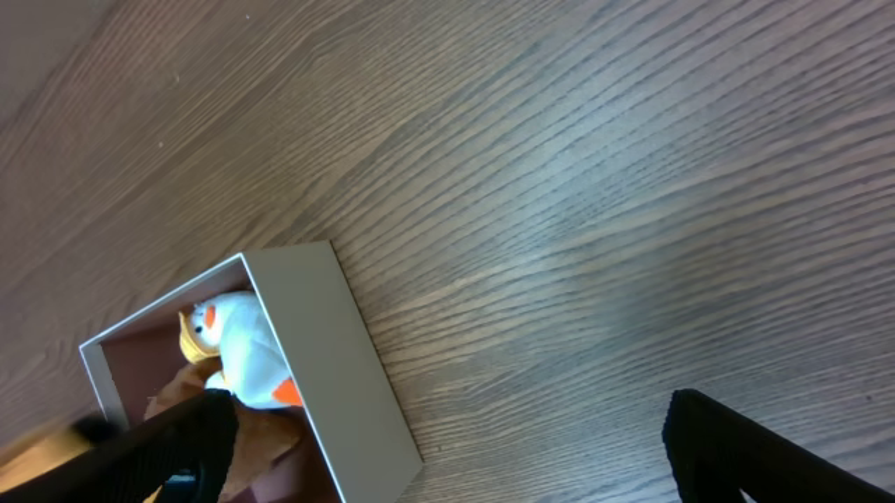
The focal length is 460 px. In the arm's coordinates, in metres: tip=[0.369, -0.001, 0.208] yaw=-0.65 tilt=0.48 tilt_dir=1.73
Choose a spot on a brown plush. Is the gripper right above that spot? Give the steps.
Brown plush: at (269, 435)
Spot straight below the gripper: (561, 271)
Error right in the picture ~ -0.218 m
Error up in the picture ~ -0.142 m
Picture right, in the arm's axes = (cos(yaw), sin(yaw)) = (cos(-0.65), sin(-0.65)) = (0.796, -0.605)
Picture up, in the arm's axes = (-sin(yaw), cos(yaw)) = (0.605, 0.796)
Move = error right * picture right + error up * picture up = -0.218 * (0.796, -0.605) + (-0.142) * (0.605, 0.796) = (-0.259, 0.019) m
Target = tip + move = (0.369, -0.001) + (-0.259, 0.019) = (0.110, 0.018) m
Length of the move = sqrt((-0.259)**2 + 0.019**2) = 0.260 m
Lined up (within 0.02 m)? 0.260 >= 0.02, so no
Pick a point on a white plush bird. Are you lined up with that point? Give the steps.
White plush bird: at (225, 329)
Spot straight below the gripper: (561, 271)
Error right in the picture ~ -0.234 m
Error up in the picture ~ -0.050 m
Picture right, in the arm's axes = (cos(yaw), sin(yaw)) = (cos(-0.65), sin(-0.65)) = (0.796, -0.605)
Picture up, in the arm's axes = (-sin(yaw), cos(yaw)) = (0.605, 0.796)
Move = error right * picture right + error up * picture up = -0.234 * (0.796, -0.605) + (-0.050) * (0.605, 0.796) = (-0.217, 0.102) m
Target = tip + move = (0.369, -0.001) + (-0.217, 0.102) = (0.152, 0.101) m
Length of the move = sqrt((-0.217)**2 + 0.102**2) = 0.240 m
Lined up (within 0.02 m)? 0.240 >= 0.02, so no
